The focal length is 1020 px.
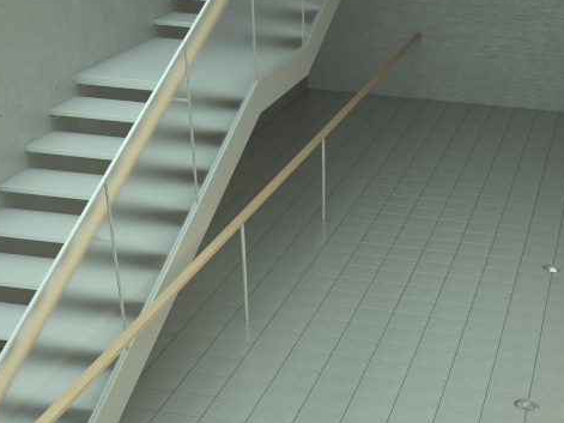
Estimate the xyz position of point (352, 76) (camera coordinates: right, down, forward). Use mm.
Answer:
(1084, -1878, 16956)

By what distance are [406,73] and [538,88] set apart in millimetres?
1944

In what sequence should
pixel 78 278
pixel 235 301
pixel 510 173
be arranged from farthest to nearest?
pixel 510 173
pixel 235 301
pixel 78 278

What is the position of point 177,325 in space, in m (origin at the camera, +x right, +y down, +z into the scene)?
(-0.88, 0.90, 8.88)

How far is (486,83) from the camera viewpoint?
16.4 metres

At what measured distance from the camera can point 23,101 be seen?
890 centimetres

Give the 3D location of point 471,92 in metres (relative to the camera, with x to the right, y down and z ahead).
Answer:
(2.80, -1.67, 16.51)

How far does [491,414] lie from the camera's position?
737cm

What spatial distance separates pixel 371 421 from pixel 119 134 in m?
4.40

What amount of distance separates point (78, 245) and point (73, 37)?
3.84 meters

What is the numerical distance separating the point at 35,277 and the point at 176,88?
5.19 ft

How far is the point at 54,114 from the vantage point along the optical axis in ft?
30.5

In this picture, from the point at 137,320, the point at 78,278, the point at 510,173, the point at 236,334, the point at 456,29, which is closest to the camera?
the point at 78,278

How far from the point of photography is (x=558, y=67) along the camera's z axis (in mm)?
16053

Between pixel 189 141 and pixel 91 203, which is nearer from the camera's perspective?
pixel 91 203

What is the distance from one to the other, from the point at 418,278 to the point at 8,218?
365 cm

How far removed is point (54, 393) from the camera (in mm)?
5913

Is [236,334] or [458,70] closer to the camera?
[236,334]

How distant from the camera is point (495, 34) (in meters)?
16.2

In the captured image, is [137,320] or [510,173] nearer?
[137,320]

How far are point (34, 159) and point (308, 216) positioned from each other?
133 inches

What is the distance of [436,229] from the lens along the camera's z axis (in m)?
11.2

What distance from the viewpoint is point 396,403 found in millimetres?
7539
